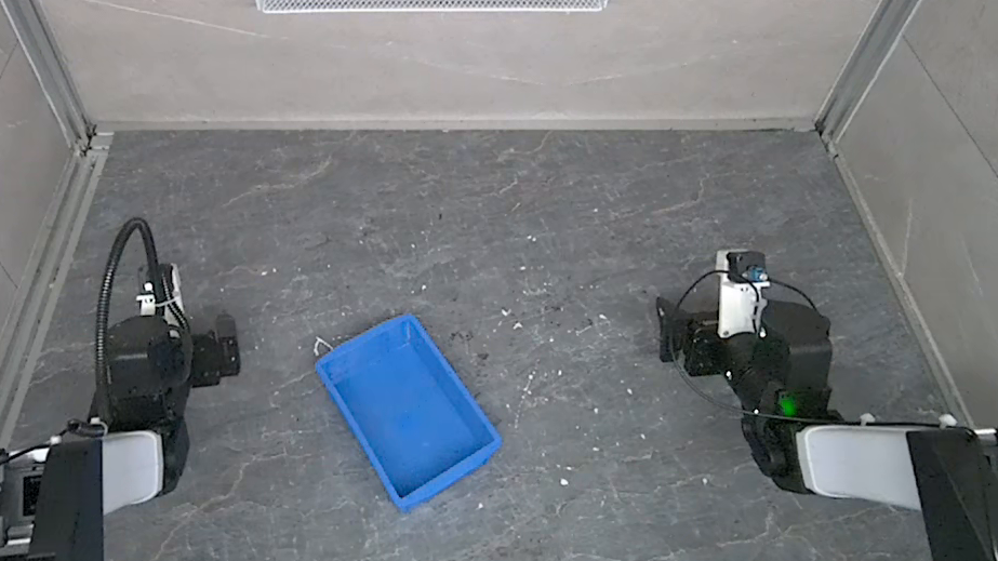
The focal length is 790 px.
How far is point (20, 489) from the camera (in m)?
0.505
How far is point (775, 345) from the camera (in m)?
0.731
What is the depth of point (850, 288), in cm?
105.2
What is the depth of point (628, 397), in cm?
95.2
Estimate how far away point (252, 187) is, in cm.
116.5
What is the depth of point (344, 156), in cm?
120.2
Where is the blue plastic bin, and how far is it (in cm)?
(395, 389), 94.1 cm
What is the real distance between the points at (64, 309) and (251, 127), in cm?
39.7
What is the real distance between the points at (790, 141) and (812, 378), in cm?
61.8
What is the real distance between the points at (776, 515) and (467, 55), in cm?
71.0
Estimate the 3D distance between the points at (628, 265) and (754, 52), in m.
0.385
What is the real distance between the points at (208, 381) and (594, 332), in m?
0.478
